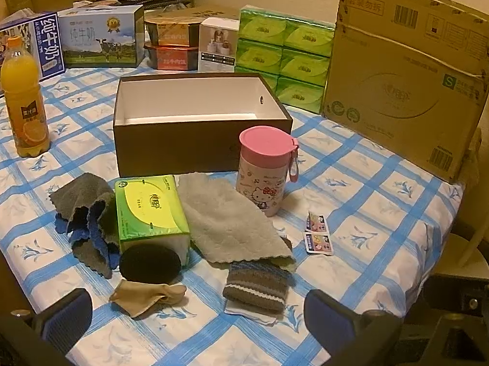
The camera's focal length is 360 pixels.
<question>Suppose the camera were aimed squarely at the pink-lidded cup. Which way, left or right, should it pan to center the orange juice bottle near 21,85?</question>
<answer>Left.</answer>
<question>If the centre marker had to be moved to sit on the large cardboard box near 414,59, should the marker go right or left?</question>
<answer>Right.</answer>
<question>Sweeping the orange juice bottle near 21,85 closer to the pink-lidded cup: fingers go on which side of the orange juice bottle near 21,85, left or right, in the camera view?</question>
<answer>Left.</answer>
